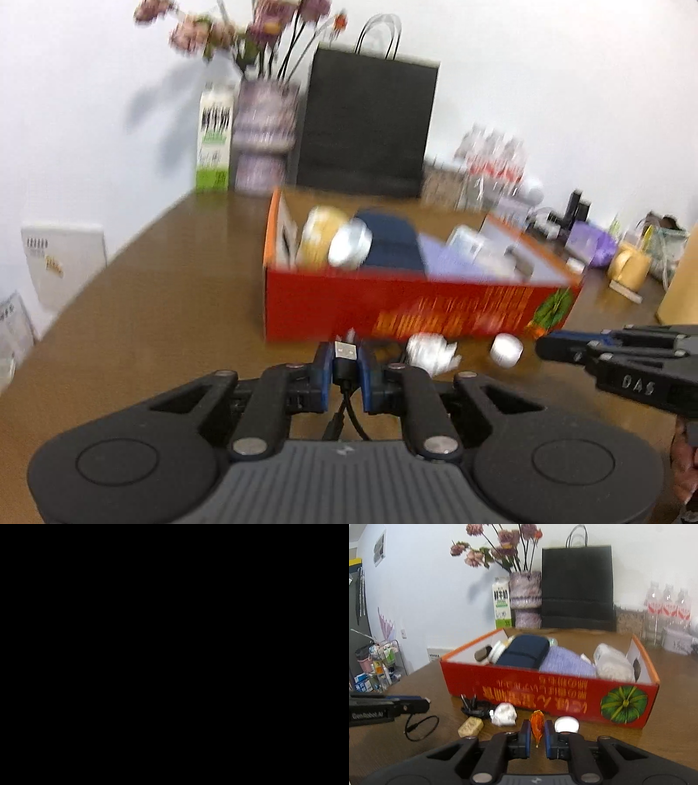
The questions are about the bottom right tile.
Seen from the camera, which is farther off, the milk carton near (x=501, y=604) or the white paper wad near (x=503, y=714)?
The milk carton.
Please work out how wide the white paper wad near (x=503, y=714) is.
0.035 metres.
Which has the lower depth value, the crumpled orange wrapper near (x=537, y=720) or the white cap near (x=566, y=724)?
The crumpled orange wrapper.
